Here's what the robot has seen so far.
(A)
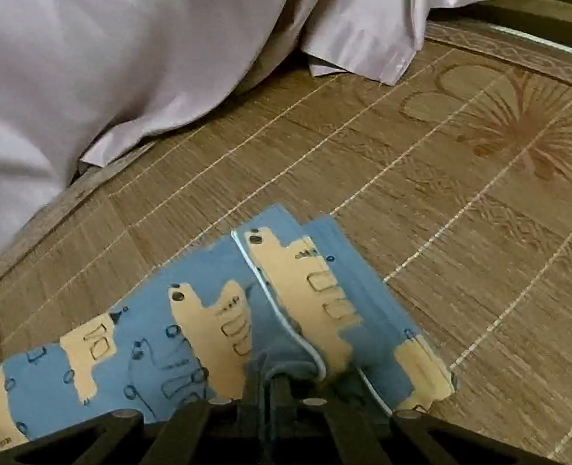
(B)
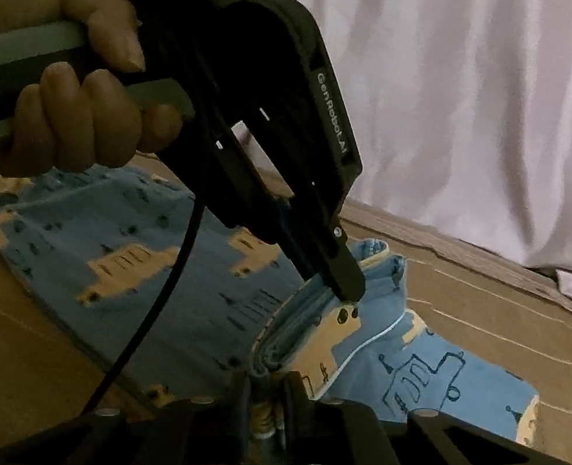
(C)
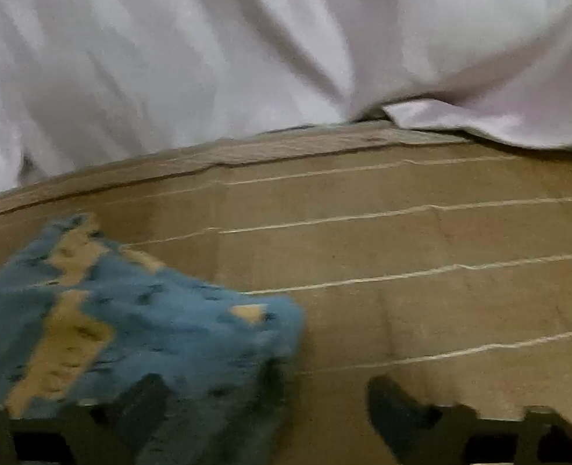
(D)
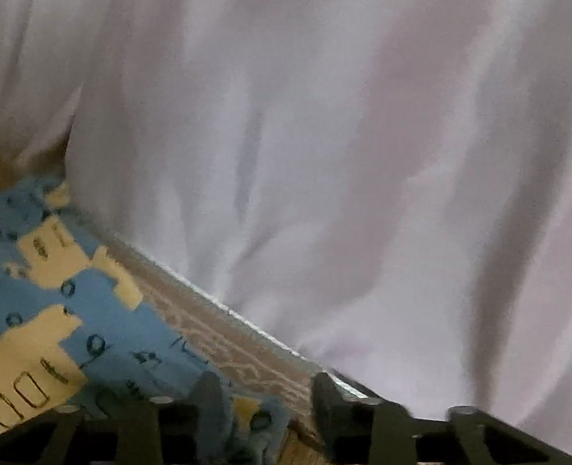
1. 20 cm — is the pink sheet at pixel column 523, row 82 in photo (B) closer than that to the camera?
No.
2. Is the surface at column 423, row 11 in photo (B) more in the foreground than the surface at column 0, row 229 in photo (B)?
No.
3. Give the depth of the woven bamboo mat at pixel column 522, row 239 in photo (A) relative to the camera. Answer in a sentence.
Looking through the camera, the woven bamboo mat at pixel column 522, row 239 in photo (A) is about 20.4 cm away.
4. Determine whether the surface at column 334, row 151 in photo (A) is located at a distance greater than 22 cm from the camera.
Yes.
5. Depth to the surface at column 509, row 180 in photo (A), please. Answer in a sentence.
From the lens, the surface at column 509, row 180 in photo (A) is about 23.2 cm away.
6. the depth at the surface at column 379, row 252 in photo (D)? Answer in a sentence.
The camera is separated from the surface at column 379, row 252 in photo (D) by 23.9 cm.
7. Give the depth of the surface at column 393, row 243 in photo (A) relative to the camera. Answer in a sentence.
The surface at column 393, row 243 in photo (A) is at a depth of 23.3 cm.
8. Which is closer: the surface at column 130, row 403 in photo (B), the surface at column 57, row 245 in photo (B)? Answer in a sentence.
When the surface at column 130, row 403 in photo (B) and the surface at column 57, row 245 in photo (B) are compared by distance to the camera, the closer is the surface at column 130, row 403 in photo (B).
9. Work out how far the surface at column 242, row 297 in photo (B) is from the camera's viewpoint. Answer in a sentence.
Measured from the camera, the surface at column 242, row 297 in photo (B) is 30.3 cm away.
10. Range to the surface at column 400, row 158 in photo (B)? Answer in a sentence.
The distance between the lens and the surface at column 400, row 158 in photo (B) is 46.7 cm.
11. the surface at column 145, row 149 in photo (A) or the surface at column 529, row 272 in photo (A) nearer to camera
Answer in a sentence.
Between the surface at column 145, row 149 in photo (A) and the surface at column 529, row 272 in photo (A), the one closer to the camera is the surface at column 529, row 272 in photo (A).
